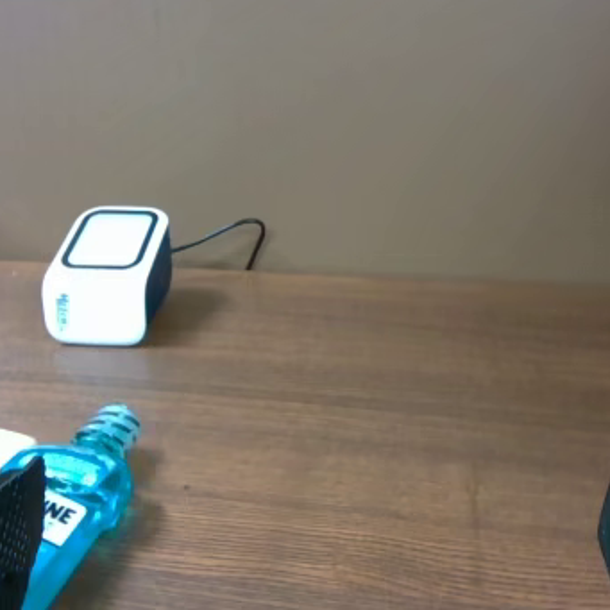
range to the bottle from gripper tips: 0.25 metres
